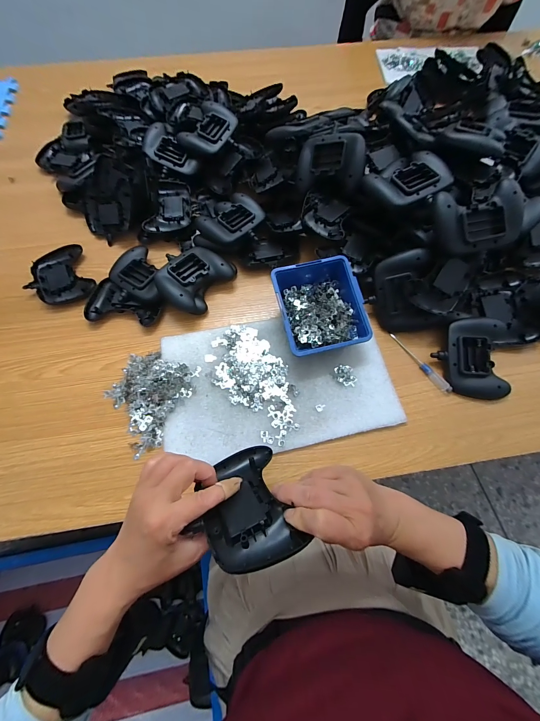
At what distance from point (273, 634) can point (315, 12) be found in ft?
6.229

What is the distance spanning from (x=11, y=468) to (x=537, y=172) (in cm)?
90.4

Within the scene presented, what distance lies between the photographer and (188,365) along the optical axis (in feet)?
1.409

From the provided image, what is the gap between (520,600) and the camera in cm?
24.2

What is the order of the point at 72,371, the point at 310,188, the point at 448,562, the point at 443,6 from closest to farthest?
the point at 448,562
the point at 72,371
the point at 310,188
the point at 443,6

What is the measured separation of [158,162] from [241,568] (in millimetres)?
661

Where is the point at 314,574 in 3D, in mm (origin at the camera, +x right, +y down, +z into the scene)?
(55, 265, 348)

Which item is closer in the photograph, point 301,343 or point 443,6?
point 301,343

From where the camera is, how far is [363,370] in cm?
42.8

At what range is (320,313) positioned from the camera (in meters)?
0.429

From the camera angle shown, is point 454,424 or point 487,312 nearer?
point 454,424

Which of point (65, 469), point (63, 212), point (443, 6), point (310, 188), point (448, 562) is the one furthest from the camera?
point (443, 6)

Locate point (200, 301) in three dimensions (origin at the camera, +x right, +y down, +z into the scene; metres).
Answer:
(-0.117, -0.100, 0.471)

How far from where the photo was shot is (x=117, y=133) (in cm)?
56.6

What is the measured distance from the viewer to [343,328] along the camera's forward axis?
1.377ft

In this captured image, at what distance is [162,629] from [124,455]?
0.810 m

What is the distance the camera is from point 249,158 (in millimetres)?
551

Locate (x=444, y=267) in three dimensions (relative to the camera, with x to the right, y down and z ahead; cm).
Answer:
(25.3, -13.5, 40.7)

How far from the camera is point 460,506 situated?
964 millimetres

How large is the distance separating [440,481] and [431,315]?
0.843 metres

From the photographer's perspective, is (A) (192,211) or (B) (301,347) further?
(A) (192,211)

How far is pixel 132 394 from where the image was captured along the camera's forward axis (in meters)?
0.406

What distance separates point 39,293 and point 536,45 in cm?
143.3
